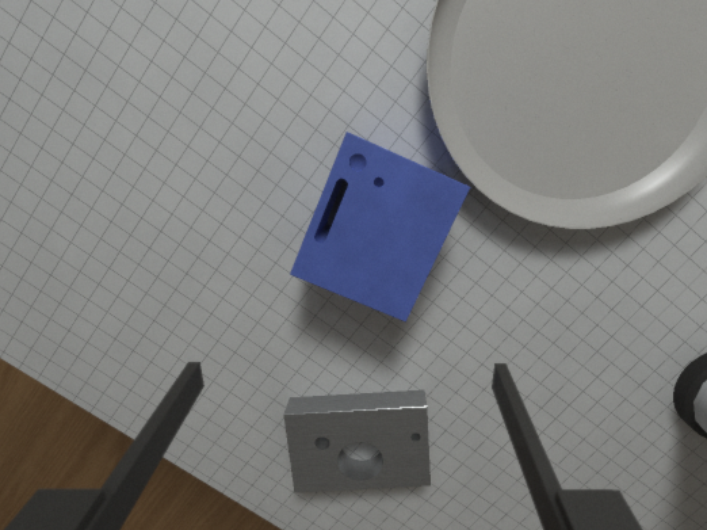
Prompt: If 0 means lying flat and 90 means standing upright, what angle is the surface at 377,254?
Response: ~0 deg

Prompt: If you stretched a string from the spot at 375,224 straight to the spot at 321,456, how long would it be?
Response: ~24cm

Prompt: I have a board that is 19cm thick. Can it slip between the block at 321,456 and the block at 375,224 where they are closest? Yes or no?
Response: no

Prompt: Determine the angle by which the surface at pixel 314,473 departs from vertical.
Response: ~90 deg

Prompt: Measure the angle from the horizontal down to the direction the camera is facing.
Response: ~74 deg

